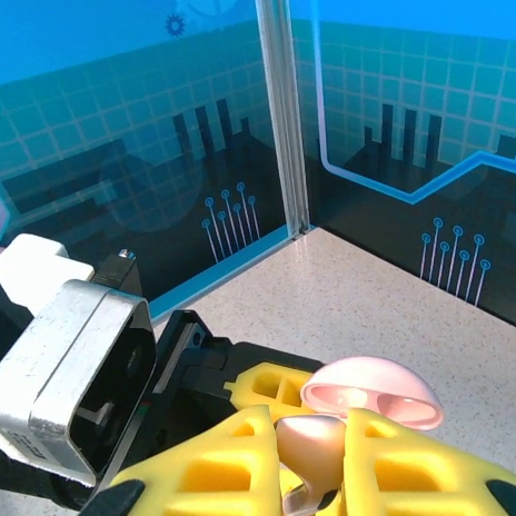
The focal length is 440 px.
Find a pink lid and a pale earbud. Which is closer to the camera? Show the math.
Pink lid: pixel (377, 384), depth: about 14.0 cm
Pale earbud: pixel (310, 439), depth: about 8.3 cm
Depths: 8.3 < 14.0
Answer: pale earbud
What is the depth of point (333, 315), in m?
0.74
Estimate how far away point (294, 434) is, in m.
0.08
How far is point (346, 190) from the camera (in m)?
0.84
